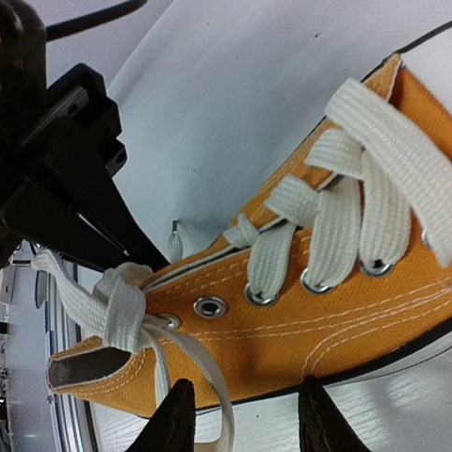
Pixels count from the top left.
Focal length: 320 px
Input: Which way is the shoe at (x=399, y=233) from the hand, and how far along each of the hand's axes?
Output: 32 millimeters to the right, 56 millimeters up, 2 millimeters back
